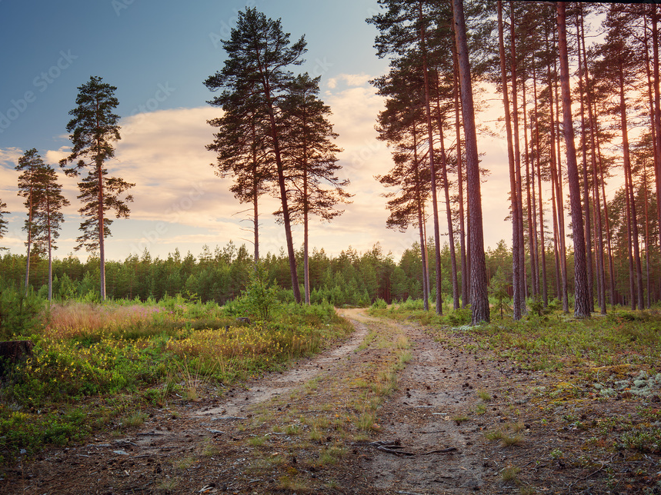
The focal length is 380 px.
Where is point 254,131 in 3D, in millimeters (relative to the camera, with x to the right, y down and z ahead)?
(-4595, -7005, 22838)

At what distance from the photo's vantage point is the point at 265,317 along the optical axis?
14921 mm

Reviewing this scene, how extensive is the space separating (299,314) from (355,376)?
1006cm

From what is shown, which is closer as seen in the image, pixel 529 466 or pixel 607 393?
pixel 529 466

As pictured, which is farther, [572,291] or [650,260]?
[572,291]

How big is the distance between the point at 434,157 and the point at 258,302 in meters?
15.1

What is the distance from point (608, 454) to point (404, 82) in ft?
71.1

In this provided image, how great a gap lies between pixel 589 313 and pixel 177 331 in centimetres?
1505

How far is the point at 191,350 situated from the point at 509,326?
10.7m

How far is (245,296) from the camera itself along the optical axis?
1569cm

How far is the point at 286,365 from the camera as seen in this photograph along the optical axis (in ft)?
33.0

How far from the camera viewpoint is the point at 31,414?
5552 millimetres

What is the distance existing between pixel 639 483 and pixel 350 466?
109 inches

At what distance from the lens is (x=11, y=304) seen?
8266 mm

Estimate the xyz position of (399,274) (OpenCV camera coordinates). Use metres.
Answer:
(14.49, 5.53, 78.67)

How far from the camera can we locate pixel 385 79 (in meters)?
22.1

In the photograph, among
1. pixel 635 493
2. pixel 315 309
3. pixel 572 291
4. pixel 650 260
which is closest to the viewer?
pixel 635 493

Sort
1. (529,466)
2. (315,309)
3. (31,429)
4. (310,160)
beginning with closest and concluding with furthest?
(529,466)
(31,429)
(315,309)
(310,160)

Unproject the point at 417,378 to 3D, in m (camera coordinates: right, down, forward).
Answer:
(1.92, 2.89, 8.31)

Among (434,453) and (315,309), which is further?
(315,309)

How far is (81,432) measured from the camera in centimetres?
518

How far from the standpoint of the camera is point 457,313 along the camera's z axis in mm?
18903

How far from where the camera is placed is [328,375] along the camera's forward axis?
8.84m
